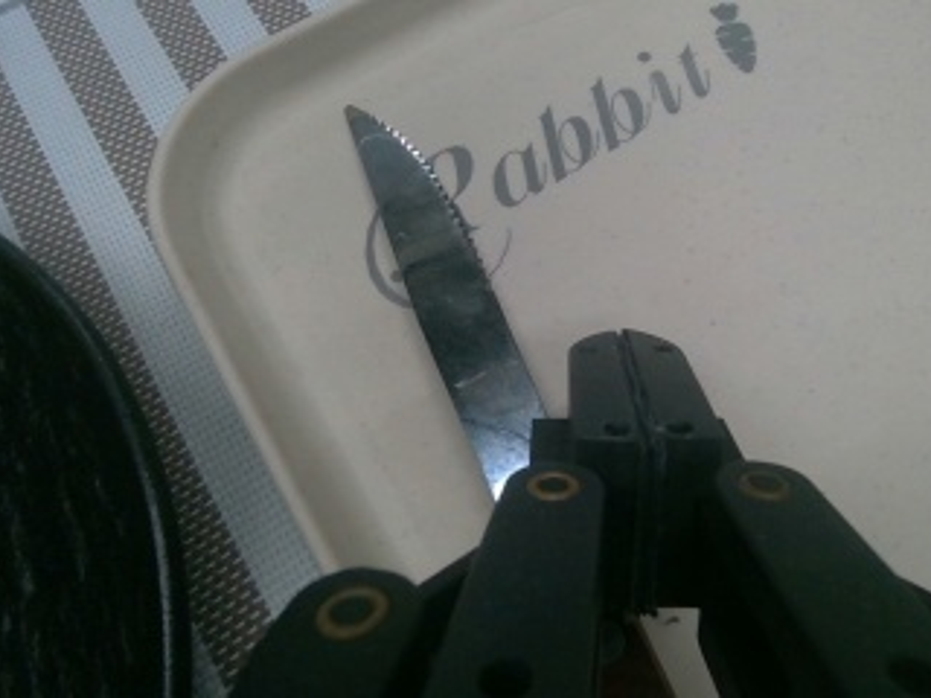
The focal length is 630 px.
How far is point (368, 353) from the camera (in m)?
0.119
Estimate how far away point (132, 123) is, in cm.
14.2
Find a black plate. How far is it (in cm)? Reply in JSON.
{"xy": [62, 615], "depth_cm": 9.2}
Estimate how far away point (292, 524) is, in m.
0.112
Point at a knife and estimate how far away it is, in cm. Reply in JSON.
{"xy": [455, 306], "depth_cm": 12.0}
